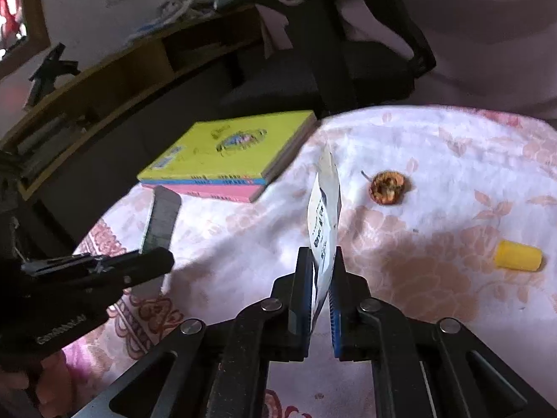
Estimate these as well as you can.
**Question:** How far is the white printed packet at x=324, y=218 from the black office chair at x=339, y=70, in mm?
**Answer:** Somewhere around 361 mm.

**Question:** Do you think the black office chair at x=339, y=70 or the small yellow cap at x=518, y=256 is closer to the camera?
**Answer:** Looks like the small yellow cap.

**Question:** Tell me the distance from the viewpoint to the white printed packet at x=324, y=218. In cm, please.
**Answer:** Around 9.9 cm.

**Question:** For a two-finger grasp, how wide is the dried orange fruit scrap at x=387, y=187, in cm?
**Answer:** That'd be about 2.7 cm.

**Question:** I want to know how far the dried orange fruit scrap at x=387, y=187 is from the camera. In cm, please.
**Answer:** Roughly 18.3 cm from the viewpoint.

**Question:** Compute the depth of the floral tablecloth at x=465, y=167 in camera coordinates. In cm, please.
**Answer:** It's about 17.4 cm away.

